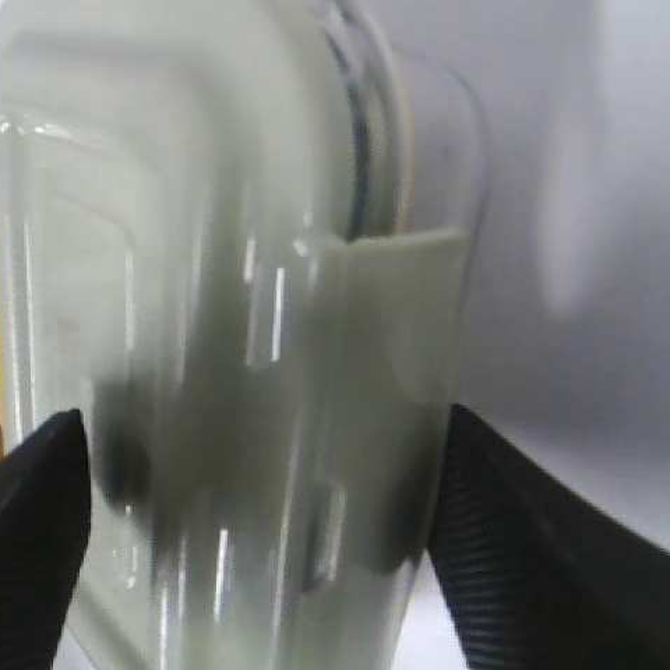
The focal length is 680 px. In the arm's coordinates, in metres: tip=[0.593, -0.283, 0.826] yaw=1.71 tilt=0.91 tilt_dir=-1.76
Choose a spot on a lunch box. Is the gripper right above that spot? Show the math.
Lunch box: pixel (232, 351)
Where the gripper would land: (254, 452)
Offset right in the picture ≈ 0.022 m, after correcting for the viewing angle (in raw pixels, the point is left of the landing spot)
Offset up in the picture ≈ 0.025 m
Picture right, in the arm's axes = (cos(yaw), sin(yaw)) = (cos(1.71), sin(1.71)) = (-0.139, 0.990)
Picture up, in the arm's axes = (-sin(yaw), cos(yaw)) = (-0.990, -0.139)
Move = offset right * picture right + offset up * picture up = 0.022 * (-0.139, 0.990) + 0.025 * (-0.990, -0.139) = (-0.028, 0.018) m
Goal = tip + move = (0.593, -0.283) + (-0.028, 0.018) = (0.565, -0.265) m
Distance to move = sqrt((-0.028)^2 + 0.018^2) = 0.033 m
Lined up (within 0.02 m)? 0.033 >= 0.02, so no
